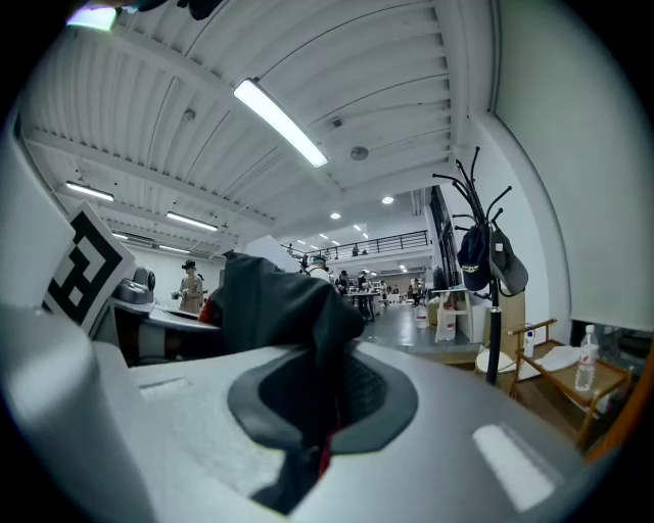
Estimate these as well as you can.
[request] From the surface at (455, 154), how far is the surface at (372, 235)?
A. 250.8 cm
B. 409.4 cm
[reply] B. 409.4 cm
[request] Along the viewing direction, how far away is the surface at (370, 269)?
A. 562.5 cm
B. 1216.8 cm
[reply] A. 562.5 cm
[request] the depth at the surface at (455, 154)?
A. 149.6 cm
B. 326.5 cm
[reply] A. 149.6 cm
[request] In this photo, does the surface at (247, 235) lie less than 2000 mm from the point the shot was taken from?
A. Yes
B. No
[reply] B. No
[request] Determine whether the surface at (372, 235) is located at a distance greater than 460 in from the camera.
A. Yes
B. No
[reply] B. No
